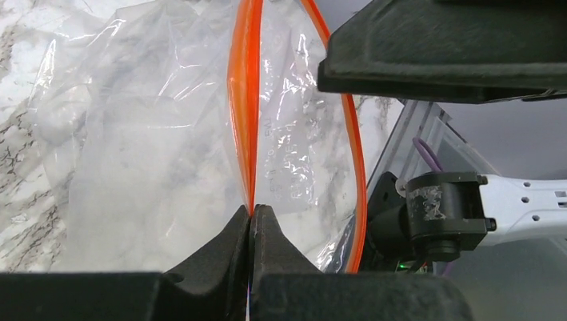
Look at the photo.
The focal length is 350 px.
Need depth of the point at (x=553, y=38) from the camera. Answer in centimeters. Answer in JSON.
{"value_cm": 9.9}
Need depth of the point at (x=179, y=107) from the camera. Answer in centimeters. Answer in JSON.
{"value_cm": 39.6}
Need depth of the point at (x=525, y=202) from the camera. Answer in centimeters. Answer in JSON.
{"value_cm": 33.4}
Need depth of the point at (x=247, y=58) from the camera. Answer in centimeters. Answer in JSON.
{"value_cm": 13.5}
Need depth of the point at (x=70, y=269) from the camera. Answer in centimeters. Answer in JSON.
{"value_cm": 28.6}
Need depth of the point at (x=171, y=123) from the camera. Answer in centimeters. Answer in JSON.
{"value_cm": 38.4}
